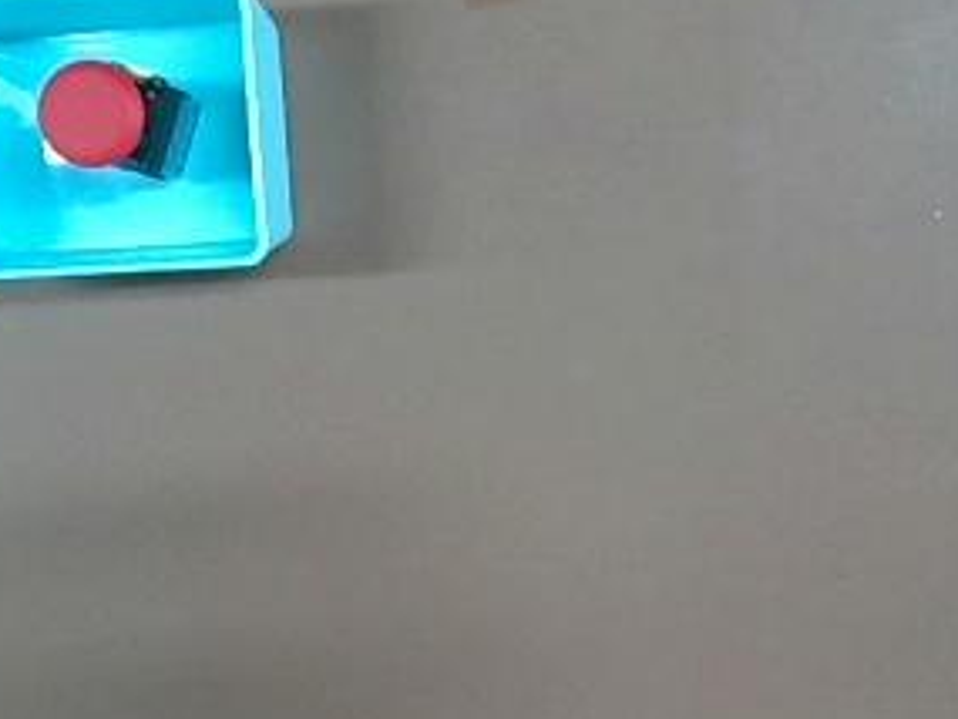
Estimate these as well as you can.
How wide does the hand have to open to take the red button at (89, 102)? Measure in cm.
It measures about 3.9 cm.
